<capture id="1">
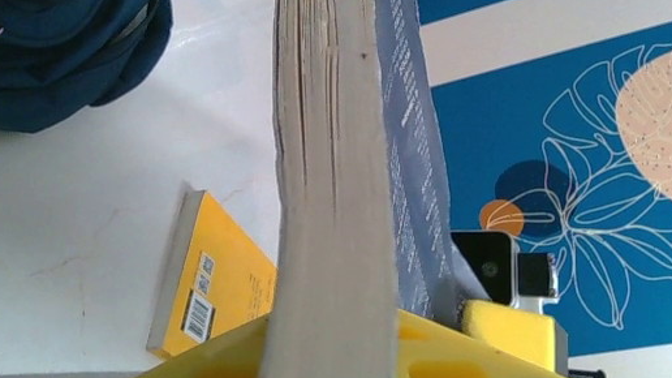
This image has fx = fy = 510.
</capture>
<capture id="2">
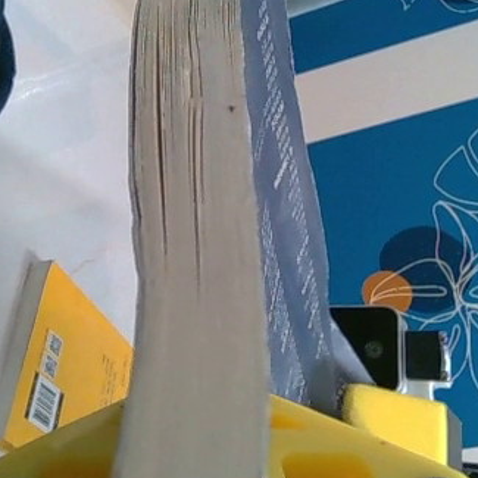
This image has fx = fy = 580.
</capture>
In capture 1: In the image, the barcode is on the left.
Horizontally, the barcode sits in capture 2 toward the left.
